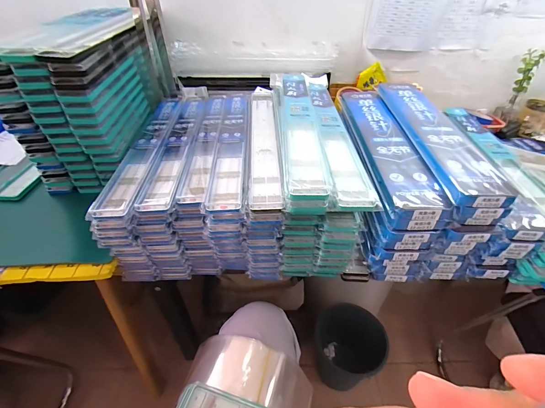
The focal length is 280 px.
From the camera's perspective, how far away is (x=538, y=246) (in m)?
0.47

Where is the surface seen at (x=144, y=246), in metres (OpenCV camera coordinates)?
(-0.226, 0.075, 0.497)

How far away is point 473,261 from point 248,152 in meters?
0.46

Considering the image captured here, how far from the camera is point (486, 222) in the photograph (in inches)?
17.45

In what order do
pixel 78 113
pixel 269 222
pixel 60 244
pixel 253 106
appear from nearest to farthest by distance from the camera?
1. pixel 269 222
2. pixel 78 113
3. pixel 253 106
4. pixel 60 244

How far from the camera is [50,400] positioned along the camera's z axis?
0.98 meters

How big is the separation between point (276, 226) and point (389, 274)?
0.25 meters

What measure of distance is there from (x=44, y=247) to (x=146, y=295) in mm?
346

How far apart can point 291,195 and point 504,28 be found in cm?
95.0

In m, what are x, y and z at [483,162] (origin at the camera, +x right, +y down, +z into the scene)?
(0.343, -0.068, 0.457)

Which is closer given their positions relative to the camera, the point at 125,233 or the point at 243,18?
the point at 125,233

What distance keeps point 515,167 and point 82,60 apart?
0.85 meters

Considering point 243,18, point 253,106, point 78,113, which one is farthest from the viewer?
point 243,18

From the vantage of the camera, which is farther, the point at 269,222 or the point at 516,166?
the point at 516,166

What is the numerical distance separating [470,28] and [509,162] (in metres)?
0.51

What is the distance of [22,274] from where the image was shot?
19.05 inches

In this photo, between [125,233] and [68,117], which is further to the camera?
[68,117]

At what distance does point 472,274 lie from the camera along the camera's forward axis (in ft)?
1.75

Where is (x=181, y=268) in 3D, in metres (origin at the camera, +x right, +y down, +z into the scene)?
(-0.171, 0.121, 0.529)

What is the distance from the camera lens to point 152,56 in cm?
73.2

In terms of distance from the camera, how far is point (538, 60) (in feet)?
2.72

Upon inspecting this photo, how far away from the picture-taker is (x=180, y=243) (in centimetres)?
50.6

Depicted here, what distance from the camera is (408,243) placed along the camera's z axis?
45.2cm
